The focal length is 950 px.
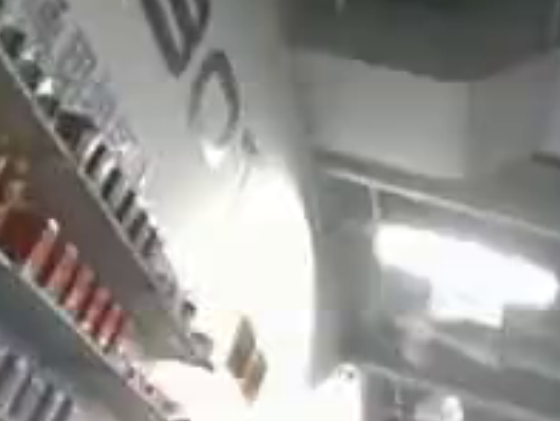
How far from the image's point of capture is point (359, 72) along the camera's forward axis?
192.00 inches

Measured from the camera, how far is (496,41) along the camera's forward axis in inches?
182.30

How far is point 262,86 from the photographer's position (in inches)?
188.24

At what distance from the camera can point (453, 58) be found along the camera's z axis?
4.647 meters

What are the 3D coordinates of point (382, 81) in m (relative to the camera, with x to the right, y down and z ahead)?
(0.537, -0.666, 4.839)

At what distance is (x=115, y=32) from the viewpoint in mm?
3229

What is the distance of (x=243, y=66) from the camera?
14.590 feet

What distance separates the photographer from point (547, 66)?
15.278 ft

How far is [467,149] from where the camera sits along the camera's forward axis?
5094 millimetres

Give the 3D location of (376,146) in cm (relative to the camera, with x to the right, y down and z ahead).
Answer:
(57.8, -37.4, 550.5)

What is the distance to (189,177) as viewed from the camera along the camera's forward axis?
4.213 meters

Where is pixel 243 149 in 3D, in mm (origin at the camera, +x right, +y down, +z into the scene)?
(-173, -306, 4764)
